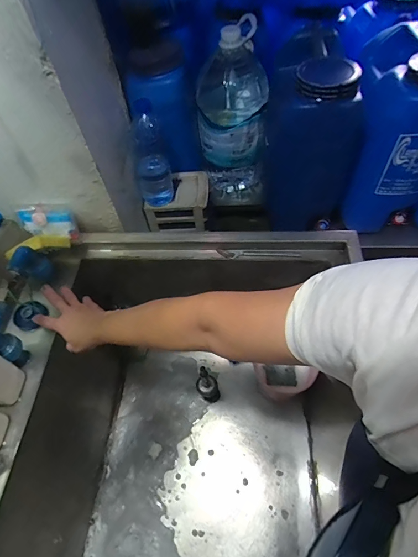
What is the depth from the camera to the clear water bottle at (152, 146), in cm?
77.7
